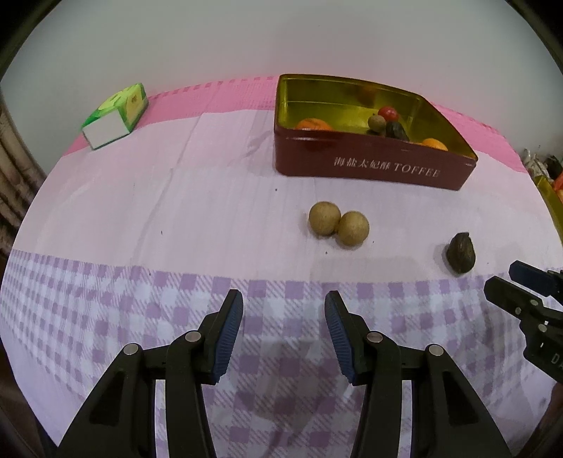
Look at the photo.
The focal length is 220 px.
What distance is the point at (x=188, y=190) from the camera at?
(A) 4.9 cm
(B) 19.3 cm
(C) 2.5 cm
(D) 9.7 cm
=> B
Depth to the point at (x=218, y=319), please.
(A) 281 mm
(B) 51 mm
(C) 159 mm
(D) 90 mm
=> D
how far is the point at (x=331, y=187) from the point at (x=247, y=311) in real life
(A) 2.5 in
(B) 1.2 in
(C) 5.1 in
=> C
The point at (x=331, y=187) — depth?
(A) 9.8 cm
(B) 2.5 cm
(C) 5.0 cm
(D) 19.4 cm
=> D
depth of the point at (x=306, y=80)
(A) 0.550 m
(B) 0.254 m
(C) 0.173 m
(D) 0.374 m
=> B
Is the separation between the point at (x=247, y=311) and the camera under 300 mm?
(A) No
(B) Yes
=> B
